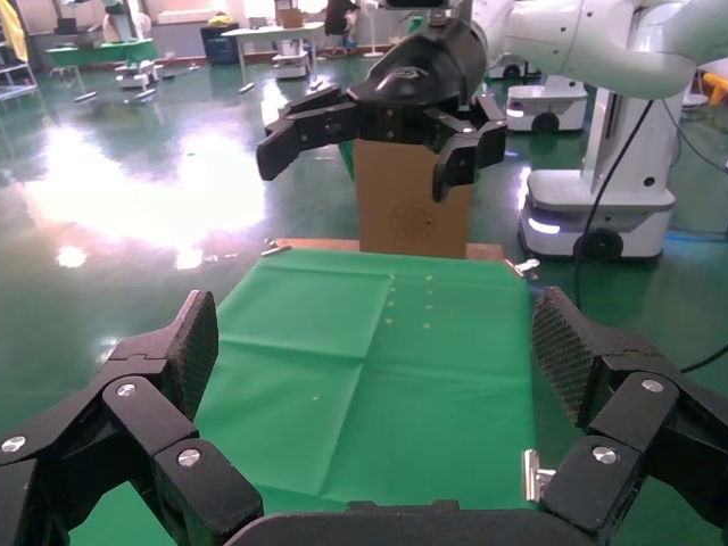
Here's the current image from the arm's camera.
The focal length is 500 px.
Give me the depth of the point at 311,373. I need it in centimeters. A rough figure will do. Approx. 72 cm
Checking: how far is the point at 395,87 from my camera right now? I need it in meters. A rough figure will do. Approx. 0.30 m
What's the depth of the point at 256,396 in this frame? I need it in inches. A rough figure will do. Approx. 27 in
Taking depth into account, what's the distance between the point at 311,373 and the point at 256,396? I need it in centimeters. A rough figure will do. Approx. 9 cm
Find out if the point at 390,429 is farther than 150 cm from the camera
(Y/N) N
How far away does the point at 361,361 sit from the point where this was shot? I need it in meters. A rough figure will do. Approx. 0.75 m
